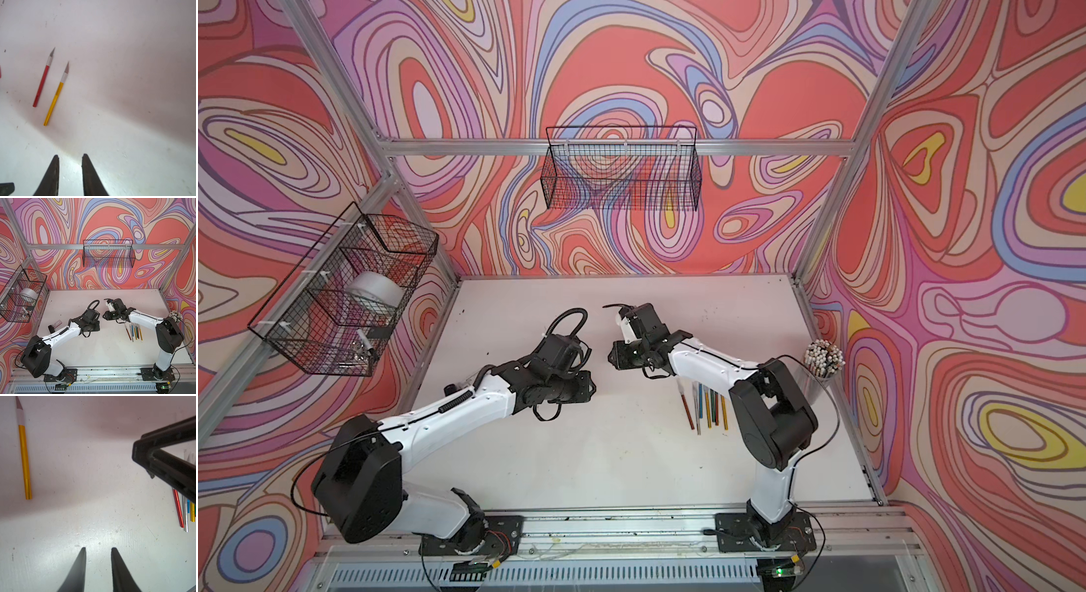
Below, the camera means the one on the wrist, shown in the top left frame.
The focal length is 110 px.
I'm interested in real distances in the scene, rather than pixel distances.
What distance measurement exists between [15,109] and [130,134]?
273 millimetres

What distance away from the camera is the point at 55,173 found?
0.07 meters

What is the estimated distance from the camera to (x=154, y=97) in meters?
0.18

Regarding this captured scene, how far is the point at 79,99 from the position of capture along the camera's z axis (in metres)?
0.21

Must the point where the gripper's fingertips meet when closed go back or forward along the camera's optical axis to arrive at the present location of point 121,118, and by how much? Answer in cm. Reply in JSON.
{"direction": "forward", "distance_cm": 9.1}

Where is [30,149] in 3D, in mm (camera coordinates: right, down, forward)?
(-153, 110, 222)

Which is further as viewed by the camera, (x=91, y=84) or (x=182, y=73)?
(x=91, y=84)

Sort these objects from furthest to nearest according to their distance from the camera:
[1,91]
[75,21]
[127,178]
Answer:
[1,91] → [75,21] → [127,178]

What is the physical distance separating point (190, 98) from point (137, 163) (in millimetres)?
102

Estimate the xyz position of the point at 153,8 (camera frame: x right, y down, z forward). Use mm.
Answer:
(81, -126, 192)

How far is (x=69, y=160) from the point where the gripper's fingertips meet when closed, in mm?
122

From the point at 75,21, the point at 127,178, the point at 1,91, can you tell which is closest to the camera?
the point at 127,178

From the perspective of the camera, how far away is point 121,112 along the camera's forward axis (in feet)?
0.61

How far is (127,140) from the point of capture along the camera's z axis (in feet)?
0.58

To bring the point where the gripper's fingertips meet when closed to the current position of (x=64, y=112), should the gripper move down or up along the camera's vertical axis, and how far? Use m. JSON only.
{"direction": "up", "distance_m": 0.024}

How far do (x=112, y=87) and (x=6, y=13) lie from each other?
44.4 centimetres

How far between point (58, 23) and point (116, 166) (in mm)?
293

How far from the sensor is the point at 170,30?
0.18m

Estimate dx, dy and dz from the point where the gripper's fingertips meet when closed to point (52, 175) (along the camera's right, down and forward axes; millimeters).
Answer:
(-5, -6, -30)

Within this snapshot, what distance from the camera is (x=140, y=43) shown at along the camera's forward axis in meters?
0.19

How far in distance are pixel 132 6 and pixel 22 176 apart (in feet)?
1.26

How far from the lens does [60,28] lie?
0.24 metres

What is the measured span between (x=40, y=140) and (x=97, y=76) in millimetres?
175

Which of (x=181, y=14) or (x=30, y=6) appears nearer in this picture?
(x=181, y=14)

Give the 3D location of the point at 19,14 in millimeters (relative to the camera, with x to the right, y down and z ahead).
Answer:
(-244, -243, 293)

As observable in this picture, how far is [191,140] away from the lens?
16.2 centimetres

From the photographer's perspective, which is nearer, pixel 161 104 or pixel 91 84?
pixel 161 104
